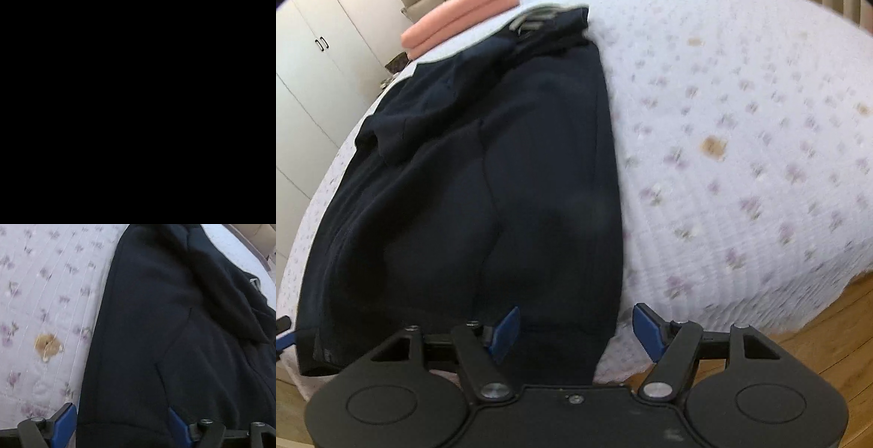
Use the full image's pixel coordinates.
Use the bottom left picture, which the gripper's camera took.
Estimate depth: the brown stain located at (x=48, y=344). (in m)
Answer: approximately 0.195 m
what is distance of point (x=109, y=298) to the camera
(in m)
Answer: approximately 0.273 m
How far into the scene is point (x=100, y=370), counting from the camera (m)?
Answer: approximately 0.208 m
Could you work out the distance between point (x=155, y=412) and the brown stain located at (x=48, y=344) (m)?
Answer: approximately 0.113 m
